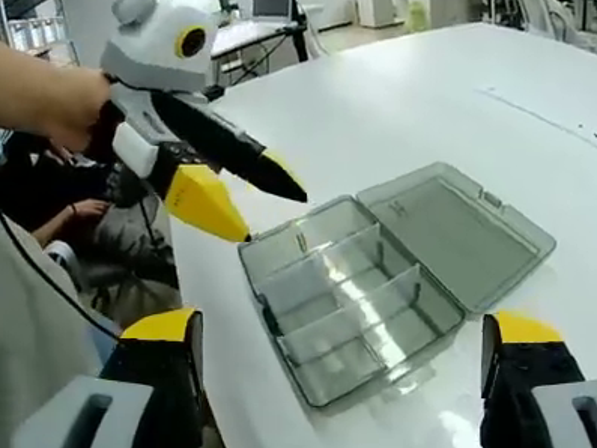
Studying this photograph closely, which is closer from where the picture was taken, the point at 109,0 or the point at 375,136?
the point at 375,136

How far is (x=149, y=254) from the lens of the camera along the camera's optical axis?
80.4 centimetres

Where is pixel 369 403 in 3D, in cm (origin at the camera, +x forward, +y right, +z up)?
(20.0, 4.6, -13.2)

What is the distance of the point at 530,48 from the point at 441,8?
3290 millimetres

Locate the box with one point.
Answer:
[345, 305]

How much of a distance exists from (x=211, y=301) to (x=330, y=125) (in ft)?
1.115

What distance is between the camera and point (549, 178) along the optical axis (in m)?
0.297

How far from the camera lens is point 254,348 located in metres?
0.256

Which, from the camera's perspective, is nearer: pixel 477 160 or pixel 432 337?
pixel 432 337

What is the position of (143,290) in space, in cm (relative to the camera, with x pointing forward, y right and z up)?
(125.4, -67.6, -31.1)

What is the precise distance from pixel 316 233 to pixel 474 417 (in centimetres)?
21.6

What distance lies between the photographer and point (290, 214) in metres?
0.366

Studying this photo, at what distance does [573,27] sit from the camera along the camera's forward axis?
1064mm

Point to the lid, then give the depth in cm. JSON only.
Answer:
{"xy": [457, 230], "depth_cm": 27.0}

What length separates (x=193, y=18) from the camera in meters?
0.171

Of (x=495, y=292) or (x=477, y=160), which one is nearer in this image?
(x=495, y=292)

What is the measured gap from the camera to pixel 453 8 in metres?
2.943

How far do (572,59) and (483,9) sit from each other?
3.774 m

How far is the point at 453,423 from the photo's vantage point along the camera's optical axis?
17.0 centimetres
